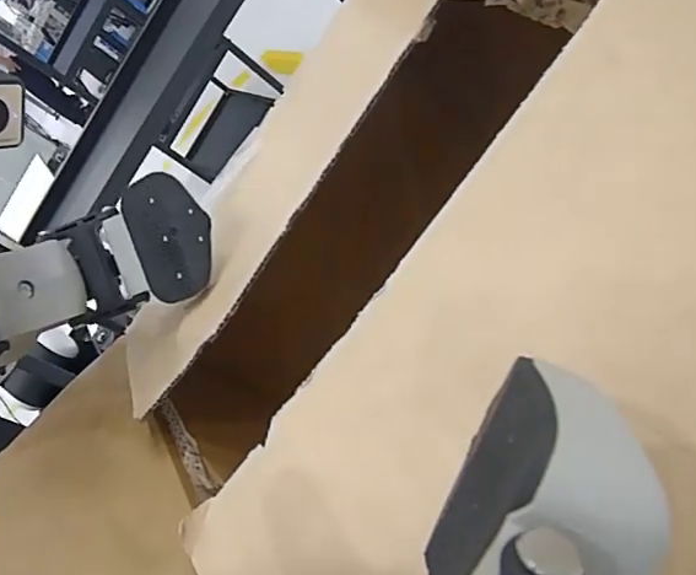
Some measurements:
depth from camera for the surface at (168, 279)
Reply in plain English.
I'd say 267 mm.
Say the depth of the surface at (646, 162). Reply in plain English.
It's about 153 mm away.
the surface at (607, 289) further than 280 mm from cam
Write 1 for yes and 0 for no.
0
